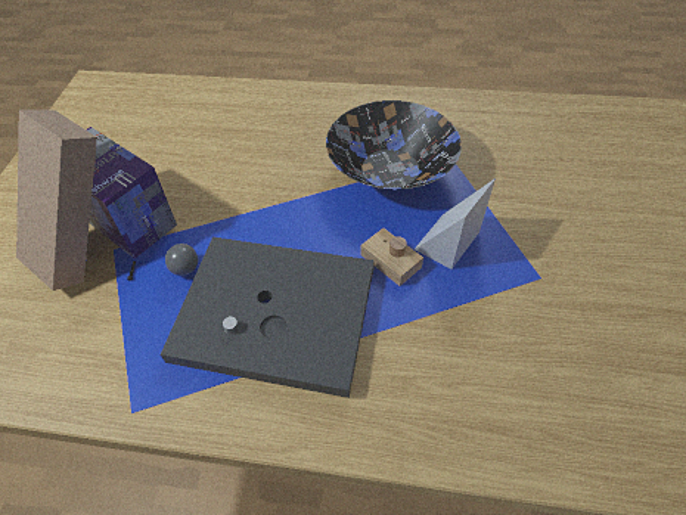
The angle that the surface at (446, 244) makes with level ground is 90 degrees.
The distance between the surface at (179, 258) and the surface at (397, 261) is 26.2 centimetres.
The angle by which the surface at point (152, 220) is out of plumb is 0 degrees.
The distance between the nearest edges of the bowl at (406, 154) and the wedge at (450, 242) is 4.0 centimetres.
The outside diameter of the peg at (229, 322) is 1.5 centimetres.
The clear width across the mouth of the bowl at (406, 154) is 18.0 centimetres.
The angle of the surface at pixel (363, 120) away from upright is 45 degrees.
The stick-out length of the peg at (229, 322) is 1.3 centimetres.
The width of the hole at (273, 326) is 3.0 centimetres.
